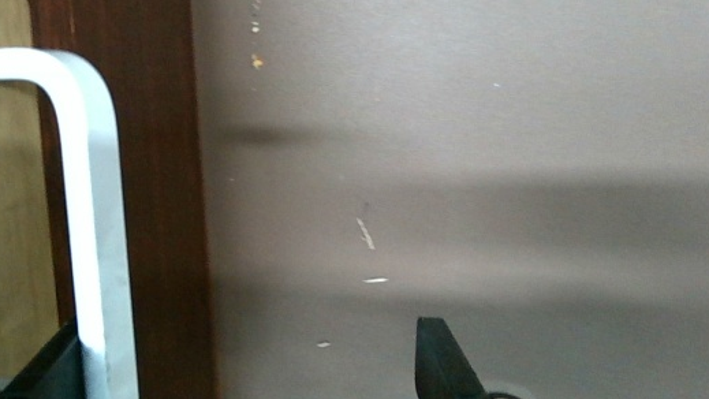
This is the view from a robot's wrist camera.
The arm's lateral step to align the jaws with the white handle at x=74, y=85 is 4cm left.
